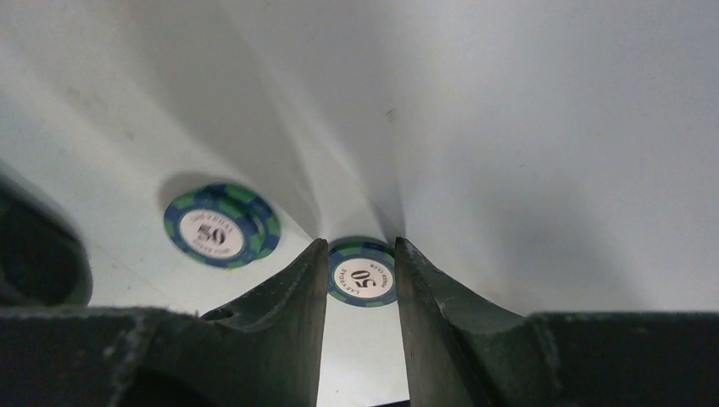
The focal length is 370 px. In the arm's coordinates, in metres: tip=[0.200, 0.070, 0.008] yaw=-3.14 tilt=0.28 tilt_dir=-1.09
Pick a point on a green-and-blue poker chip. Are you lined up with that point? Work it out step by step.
Green-and-blue poker chip: pixel (363, 281)
Spot straight below the gripper: (361, 246)
Error right in the picture ≈ 0.001 m
Error up in the picture ≈ -0.019 m
Picture right, in the arm's axes = (cos(yaw), sin(yaw)) = (cos(-3.14), sin(-3.14)) = (-1.000, -0.002)
Picture up, in the arm's axes = (-sin(yaw), cos(yaw)) = (0.002, -1.000)
Move = error right * picture right + error up * picture up = 0.001 * (-1.000, -0.002) + (-0.019) * (0.002, -1.000) = (-0.001, 0.019) m
New position = tip + move = (0.200, 0.070) + (-0.001, 0.019) = (0.199, 0.089) m
Distance to move = sqrt((-0.001)^2 + 0.019^2) = 0.019 m
Lined up (within 0.02 m)? 0.019 < 0.02, so yes
